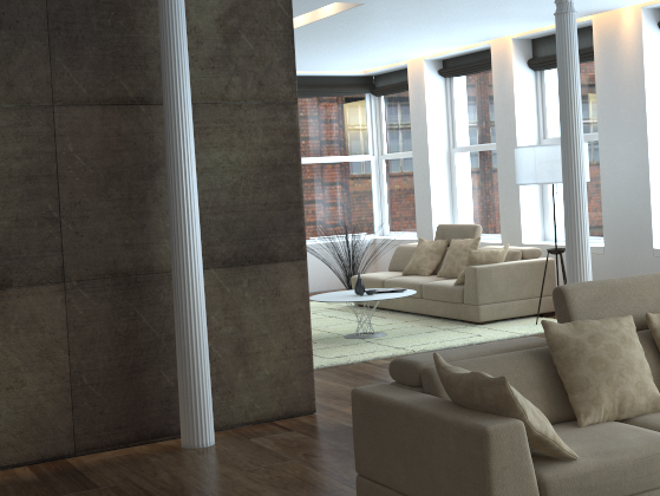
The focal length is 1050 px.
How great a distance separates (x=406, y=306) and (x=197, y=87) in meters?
5.46

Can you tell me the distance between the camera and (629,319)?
4.77 m

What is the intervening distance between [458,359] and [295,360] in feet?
7.72

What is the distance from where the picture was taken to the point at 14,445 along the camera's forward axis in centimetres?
596

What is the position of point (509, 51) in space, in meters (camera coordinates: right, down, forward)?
(2.04, -2.23, 11.71)

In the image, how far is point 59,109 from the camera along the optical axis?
6008mm

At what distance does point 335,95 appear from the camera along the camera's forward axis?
1471 centimetres

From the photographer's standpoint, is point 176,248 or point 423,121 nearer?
point 176,248

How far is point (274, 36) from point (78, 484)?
293 centimetres

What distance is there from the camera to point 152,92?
20.5ft

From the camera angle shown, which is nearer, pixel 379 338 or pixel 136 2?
pixel 136 2

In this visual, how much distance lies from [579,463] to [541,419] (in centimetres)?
21

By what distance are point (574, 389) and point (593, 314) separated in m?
0.50

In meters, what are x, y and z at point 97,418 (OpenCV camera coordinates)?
(-1.34, 0.98, 6.16)

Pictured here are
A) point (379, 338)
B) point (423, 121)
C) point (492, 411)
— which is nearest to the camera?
point (492, 411)

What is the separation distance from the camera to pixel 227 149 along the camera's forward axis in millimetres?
6480

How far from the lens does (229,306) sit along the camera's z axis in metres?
6.52

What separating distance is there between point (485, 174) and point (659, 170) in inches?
124

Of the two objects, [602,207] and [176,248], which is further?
[602,207]

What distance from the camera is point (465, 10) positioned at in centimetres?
947

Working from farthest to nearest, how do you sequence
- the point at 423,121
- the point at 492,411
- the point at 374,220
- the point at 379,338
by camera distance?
1. the point at 374,220
2. the point at 423,121
3. the point at 379,338
4. the point at 492,411

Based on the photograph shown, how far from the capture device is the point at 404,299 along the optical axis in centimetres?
1136

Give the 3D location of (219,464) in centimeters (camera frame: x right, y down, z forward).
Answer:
(-59, 116, 573)
